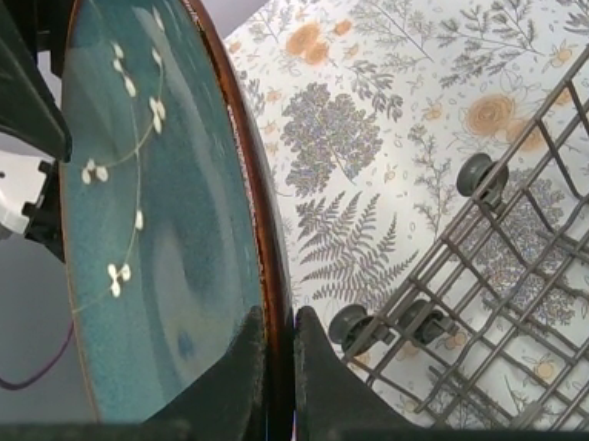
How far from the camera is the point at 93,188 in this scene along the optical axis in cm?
26.9

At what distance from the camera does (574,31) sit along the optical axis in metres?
0.478

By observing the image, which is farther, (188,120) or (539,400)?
(539,400)

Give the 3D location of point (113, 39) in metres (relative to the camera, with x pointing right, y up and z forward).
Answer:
(-0.065, 0.065, 0.217)

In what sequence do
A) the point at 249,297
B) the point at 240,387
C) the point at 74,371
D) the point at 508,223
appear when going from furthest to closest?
the point at 74,371, the point at 508,223, the point at 249,297, the point at 240,387

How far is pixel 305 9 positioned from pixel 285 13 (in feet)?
0.112

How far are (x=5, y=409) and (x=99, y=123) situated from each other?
59.4 cm

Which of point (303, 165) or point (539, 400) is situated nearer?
point (539, 400)

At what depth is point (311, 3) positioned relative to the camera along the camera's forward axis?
2.353ft

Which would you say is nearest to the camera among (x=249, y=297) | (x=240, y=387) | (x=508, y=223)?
(x=240, y=387)

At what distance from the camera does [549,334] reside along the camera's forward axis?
1.247 ft

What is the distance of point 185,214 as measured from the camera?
207mm

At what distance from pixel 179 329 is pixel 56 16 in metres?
0.149

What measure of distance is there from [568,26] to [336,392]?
19.02 inches

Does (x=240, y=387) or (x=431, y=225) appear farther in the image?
(x=431, y=225)

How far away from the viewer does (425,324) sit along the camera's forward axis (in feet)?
1.286

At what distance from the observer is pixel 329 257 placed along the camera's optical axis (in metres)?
0.520

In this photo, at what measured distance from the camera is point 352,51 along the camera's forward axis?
631 millimetres

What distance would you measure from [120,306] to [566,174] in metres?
0.288

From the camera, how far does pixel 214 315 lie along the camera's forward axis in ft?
0.629

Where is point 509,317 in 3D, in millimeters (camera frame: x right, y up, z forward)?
(139, -63, 389)

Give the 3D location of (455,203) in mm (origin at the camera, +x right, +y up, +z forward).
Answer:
(125, 13, 470)

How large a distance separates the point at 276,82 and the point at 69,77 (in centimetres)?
44.2
